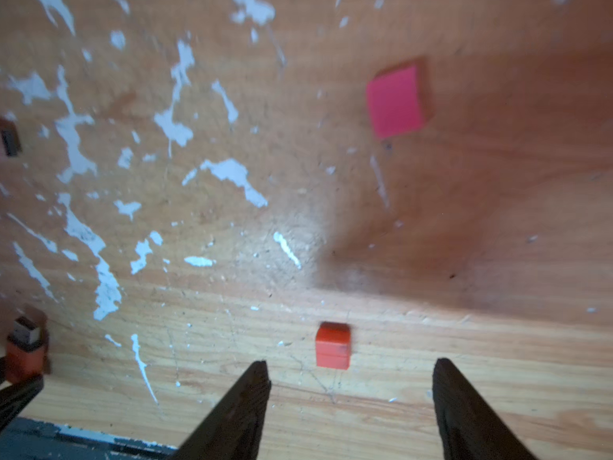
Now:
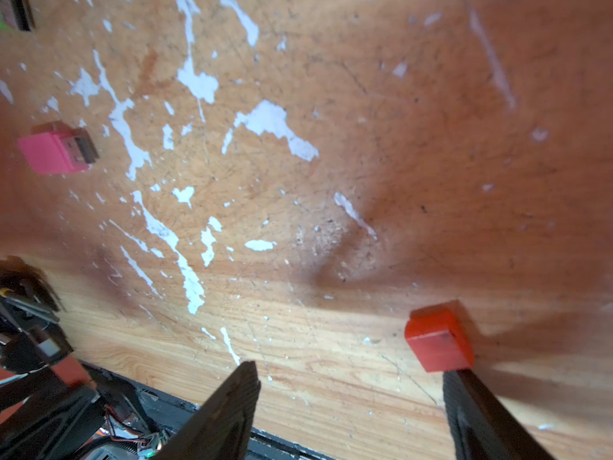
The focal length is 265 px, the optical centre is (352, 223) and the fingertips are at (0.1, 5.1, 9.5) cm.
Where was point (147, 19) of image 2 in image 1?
[136, 69]
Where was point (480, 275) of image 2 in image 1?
[363, 298]
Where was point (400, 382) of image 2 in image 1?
[302, 376]
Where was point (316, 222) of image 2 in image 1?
[256, 250]
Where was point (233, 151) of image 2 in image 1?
[193, 185]
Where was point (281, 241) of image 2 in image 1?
[221, 261]
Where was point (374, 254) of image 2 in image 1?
[297, 278]
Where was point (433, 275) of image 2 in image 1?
[335, 296]
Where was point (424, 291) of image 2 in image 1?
[328, 306]
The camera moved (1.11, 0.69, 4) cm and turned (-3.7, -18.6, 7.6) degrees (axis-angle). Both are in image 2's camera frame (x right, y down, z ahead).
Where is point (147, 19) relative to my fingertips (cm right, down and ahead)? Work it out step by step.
Same point in image 1: (136, 69)
Lens distortion: small
Corrected for the turn = (136, 69) rotated by (3.7, 18.6, -7.6) degrees = (233, 97)
Shift in x = 233 - 147 = 86 px
Pixels from centre = 233 - 352 = -119 px
Depth = (focal length × move right - pixels from centre × move ahead) / shift = (265 × 1.11 - (-119) × 4) / 86 = (294.15 - (-476)) / 86 = 770.15 / 86 = 9.0 cm
Right of the camera ≈ -6.9 cm
Down from the camera ≈ -6.4 cm
From the fingertips = (right, down, depth) - fingertips = (-6.9, -6.4, 9.0) - (0.1, 5.1, 9.5) = (-7.0, -11.5, -0.5) cm
Is that point where the fingertips would close? no
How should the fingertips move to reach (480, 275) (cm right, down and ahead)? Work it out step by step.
Same point in image 1: (363, 298)
Lens distortion: small
Corrected for the turn = (363, 298) rotated by (3.7, 18.6, -7.6) degrees = (462, 276)
Shift in x = 462 - 480 = -18 px
Pixels from centre = 462 - 352 = 110 px
Depth = (focal length × move right - pixels from centre × move ahead) / shift = (265 × 1.11 - 110 × 4) / (-18) = (294.15 - 440) / (-18) = -145.85 / (-18) = 8.1 cm
Right of the camera = (x - centre x) × depth / focal length = (480 - 352) × 8.1 / 265 = 3.9 cm
Down from the camera = (y - centre y) × depth / focal length = (275 - 223) × 8.1 / 265 = 1.6 cm
From the fingertips = (right, down, depth) - fingertips = (3.9, 1.6, 8.1) - (0.1, 5.1, 9.5) = (3.8, -3.5, -1.4) cm
Is that point where the fingertips would close? no
